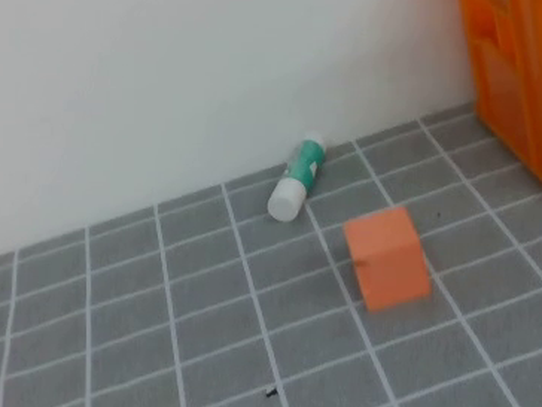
The distance from the camera to point [75, 82] is 60 cm.
For point [441, 176] versus point [331, 348], closer to the camera is point [331, 348].
Of point [170, 245] and point [262, 367], the one in front from the camera's view is point [262, 367].
Point [37, 32] has a depth from the camera of 58 cm.
